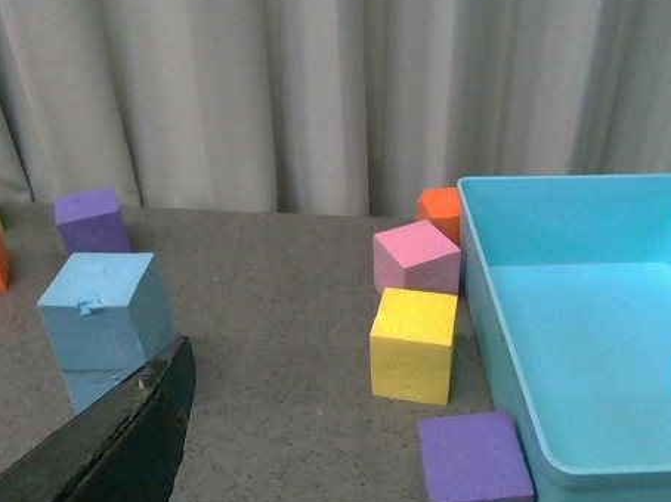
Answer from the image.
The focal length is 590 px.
Taken left-right from the claw, the blue block at (104, 306) is located 184 mm left.
Moving straight along its axis, the tool tip reaches the level of the blue block at (104, 306) after 223 mm.
